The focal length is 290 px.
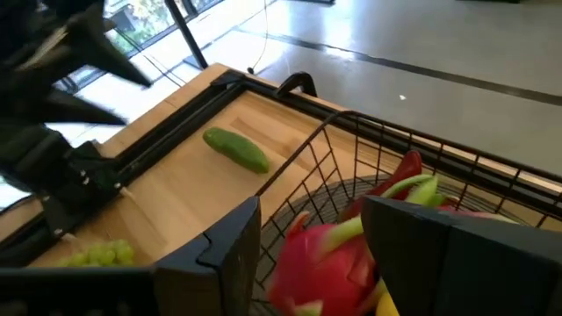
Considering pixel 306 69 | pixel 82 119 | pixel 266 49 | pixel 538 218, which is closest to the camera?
pixel 82 119

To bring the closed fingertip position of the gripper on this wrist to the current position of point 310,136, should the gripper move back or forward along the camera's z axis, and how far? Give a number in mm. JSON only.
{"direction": "forward", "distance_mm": 188}

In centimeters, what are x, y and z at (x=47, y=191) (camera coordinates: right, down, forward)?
(-36.4, 5.0, 42.9)

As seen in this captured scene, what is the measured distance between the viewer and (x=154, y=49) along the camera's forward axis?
3.109 m

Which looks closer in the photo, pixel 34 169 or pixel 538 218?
pixel 538 218

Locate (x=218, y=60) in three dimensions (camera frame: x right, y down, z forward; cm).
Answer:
(-64.7, -93.1, 268.2)

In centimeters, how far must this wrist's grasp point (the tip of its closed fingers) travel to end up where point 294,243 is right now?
15.7

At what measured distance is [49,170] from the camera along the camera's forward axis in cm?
41.3

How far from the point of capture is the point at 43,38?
0.238 m

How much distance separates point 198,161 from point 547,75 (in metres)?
1.926

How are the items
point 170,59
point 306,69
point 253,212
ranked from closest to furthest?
point 253,212 → point 306,69 → point 170,59

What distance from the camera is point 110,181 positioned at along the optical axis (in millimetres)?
486

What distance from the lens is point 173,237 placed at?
412 millimetres

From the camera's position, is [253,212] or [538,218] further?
[538,218]

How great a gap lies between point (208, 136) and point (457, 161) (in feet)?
1.245

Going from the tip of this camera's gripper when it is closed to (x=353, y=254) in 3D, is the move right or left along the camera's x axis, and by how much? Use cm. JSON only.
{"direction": "right", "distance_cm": 4.1}

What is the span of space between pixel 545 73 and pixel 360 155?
1.787m

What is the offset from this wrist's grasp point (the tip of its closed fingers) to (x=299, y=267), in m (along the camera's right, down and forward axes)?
(0.000, 0.073, 0.130)

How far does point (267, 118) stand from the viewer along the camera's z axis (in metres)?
0.534

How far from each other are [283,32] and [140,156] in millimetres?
2513

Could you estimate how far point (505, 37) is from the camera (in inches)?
72.30

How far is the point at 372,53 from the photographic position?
2110 millimetres

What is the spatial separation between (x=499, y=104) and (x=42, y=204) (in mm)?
1878

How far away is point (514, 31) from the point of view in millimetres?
1851

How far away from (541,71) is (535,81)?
0.091m

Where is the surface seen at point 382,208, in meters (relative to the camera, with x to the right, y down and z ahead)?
(0.029, 0.015, 0.088)

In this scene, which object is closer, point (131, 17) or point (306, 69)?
point (306, 69)
